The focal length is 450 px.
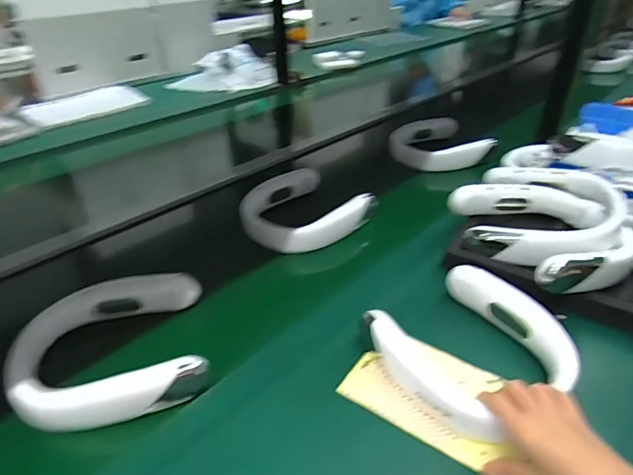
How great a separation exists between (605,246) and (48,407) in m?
0.733

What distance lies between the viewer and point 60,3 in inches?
59.30

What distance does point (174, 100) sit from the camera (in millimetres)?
1392

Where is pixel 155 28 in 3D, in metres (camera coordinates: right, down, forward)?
(-0.580, -0.754, 1.608)

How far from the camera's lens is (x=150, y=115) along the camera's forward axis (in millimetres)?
1327

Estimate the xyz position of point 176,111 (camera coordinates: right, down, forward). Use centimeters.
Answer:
(-43.0, -38.6, 136.9)

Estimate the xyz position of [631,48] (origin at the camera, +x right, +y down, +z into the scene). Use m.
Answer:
(1.397, -0.836, 1.973)

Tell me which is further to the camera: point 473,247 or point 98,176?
point 98,176

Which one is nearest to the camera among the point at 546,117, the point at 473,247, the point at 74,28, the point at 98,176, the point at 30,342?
the point at 30,342

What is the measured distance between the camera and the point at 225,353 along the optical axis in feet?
1.800

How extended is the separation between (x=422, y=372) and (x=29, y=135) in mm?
1133

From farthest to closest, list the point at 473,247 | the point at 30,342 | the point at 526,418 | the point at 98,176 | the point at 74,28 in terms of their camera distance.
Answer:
the point at 98,176 > the point at 74,28 > the point at 473,247 > the point at 30,342 > the point at 526,418

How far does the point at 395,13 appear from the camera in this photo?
241.2 cm

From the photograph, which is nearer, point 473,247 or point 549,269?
point 549,269

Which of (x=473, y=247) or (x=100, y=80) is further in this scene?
(x=100, y=80)

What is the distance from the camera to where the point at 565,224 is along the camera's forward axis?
692mm

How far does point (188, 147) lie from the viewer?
175.6cm

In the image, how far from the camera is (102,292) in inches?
22.36

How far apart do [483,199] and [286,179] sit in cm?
36.0

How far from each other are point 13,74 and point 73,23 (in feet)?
0.787

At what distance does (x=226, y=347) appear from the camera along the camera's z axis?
55.1cm

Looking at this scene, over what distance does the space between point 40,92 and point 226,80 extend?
58.5cm

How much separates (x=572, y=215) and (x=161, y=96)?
1192 millimetres
